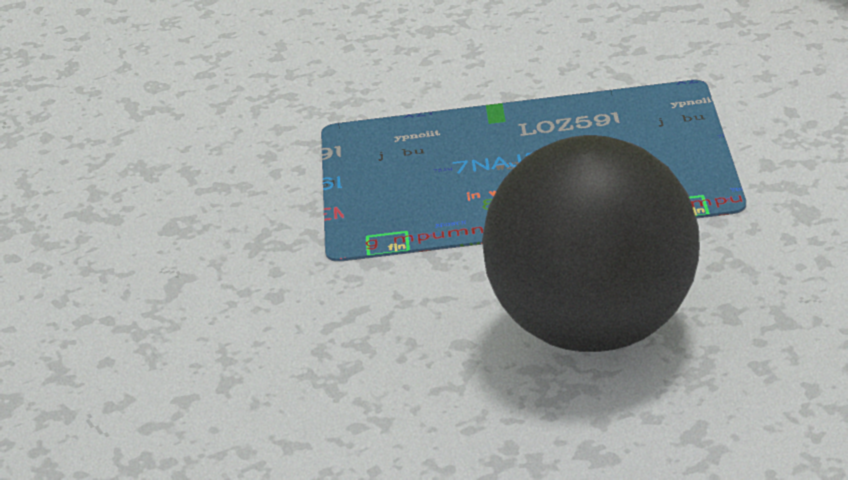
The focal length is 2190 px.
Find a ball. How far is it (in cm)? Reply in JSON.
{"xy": [591, 243], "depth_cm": 38.1}
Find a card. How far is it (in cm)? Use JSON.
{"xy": [473, 148], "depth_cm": 47.0}
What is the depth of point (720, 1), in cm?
51.5
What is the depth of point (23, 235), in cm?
46.2
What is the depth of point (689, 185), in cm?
44.9
